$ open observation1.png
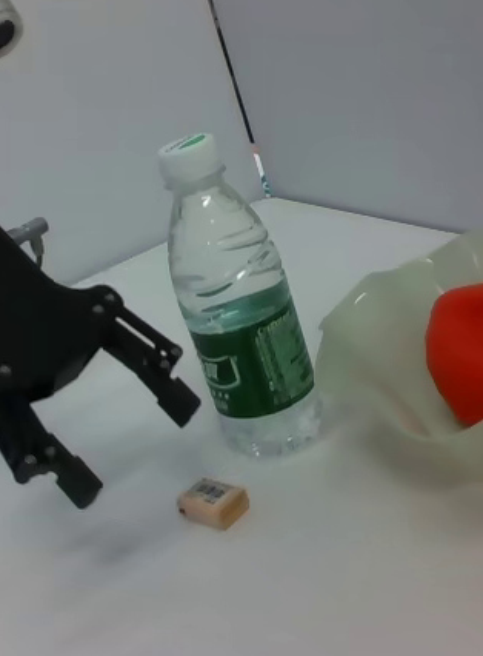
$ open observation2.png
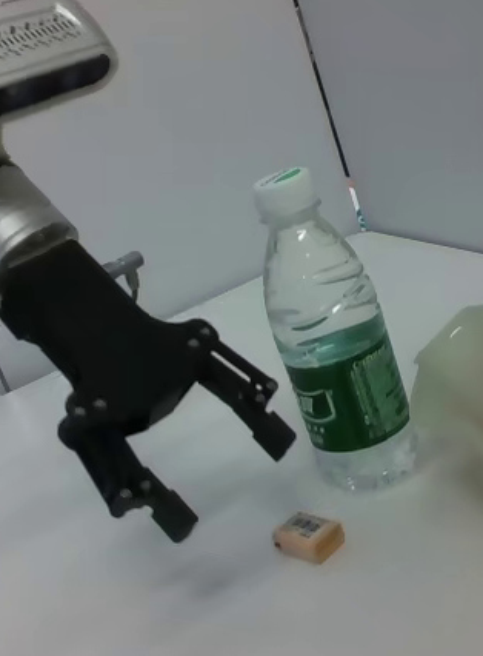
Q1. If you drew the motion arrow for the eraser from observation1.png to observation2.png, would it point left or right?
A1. right

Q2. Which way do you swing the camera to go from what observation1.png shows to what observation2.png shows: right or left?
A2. left

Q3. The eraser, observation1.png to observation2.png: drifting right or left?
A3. right

